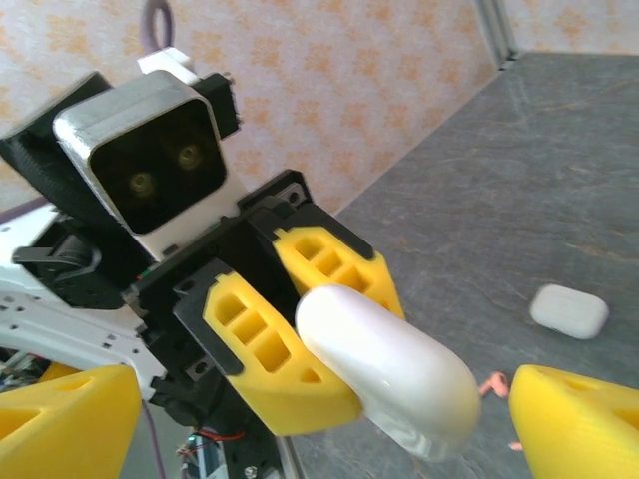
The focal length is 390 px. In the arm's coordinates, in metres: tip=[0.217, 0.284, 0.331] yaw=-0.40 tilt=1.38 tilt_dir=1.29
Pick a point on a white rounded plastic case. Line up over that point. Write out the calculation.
White rounded plastic case: pixel (384, 374)
Going straight down, the gripper lands at: (380, 429)
Error right in the image ≈ 0.009 m
Error up in the image ≈ 0.007 m
Image right, in the arm's axes = (cos(yaw), sin(yaw)) = (cos(-0.40), sin(-0.40)) = (0.921, -0.389)
Image up, in the arm's axes = (-sin(yaw), cos(yaw)) = (0.389, 0.921)
Move = error right · image right + error up · image up = 0.009 · (0.921, -0.389) + 0.007 · (0.389, 0.921) = (0.011, 0.003) m
New position = tip + move = (0.217, 0.284) + (0.011, 0.003) = (0.228, 0.287) m
Length of the move = √(0.011² + 0.003²) = 0.011 m
Already lined up (within 0.02 m)? 0.011 < 0.02, so yes
